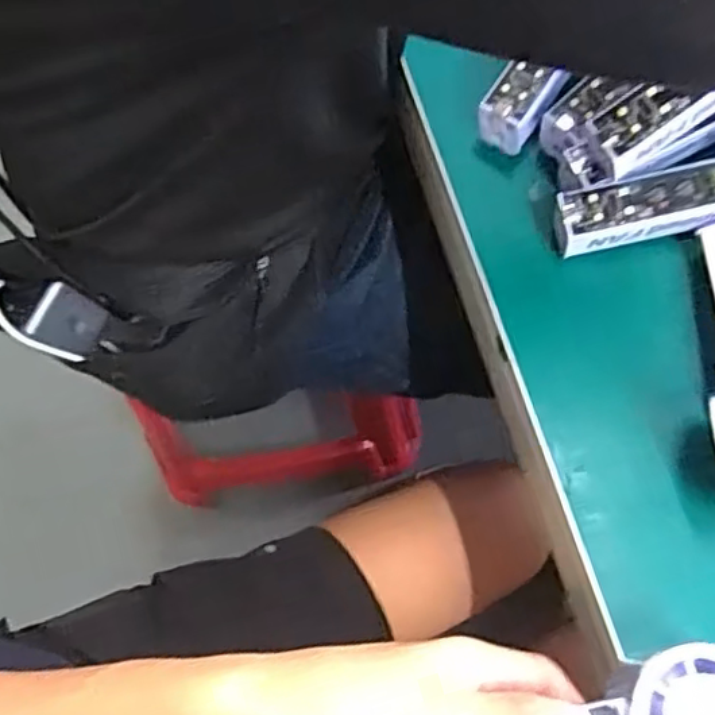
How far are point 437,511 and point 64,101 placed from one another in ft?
1.191

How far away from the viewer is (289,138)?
43.5 cm

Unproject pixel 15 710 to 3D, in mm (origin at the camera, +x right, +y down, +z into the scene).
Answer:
(-138, 143, 323)

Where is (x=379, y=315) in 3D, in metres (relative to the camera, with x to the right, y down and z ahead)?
(0.017, -0.030, 0.579)

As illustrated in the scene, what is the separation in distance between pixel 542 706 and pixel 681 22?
0.810 ft

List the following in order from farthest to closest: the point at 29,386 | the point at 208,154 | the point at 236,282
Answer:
the point at 29,386
the point at 236,282
the point at 208,154

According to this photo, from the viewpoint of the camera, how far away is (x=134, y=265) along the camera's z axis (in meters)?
0.524

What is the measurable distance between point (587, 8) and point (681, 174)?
0.648 ft

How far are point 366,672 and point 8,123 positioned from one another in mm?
348

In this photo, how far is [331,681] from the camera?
308mm

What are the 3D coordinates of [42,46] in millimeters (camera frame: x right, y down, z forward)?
(-146, -144, 392)

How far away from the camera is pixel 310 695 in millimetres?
305

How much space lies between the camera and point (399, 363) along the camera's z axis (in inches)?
24.15

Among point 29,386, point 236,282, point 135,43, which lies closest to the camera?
point 135,43

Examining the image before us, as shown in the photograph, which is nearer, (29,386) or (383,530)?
(383,530)

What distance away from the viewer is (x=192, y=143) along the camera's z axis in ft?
1.443

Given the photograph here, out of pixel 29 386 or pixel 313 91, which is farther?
pixel 29 386

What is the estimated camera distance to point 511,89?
43.9 cm

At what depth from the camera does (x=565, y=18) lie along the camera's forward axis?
248 millimetres

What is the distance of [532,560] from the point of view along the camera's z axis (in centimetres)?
59.6

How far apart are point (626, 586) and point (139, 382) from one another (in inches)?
15.40

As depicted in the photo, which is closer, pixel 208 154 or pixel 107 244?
pixel 208 154

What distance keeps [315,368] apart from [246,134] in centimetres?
22.2
